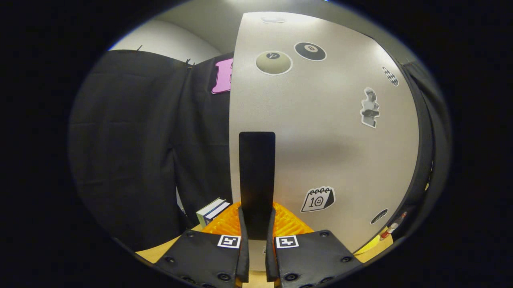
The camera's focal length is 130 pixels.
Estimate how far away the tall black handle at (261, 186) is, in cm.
11.8
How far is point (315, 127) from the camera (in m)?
0.132
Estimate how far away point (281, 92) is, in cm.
13.2
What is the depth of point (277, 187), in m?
0.145
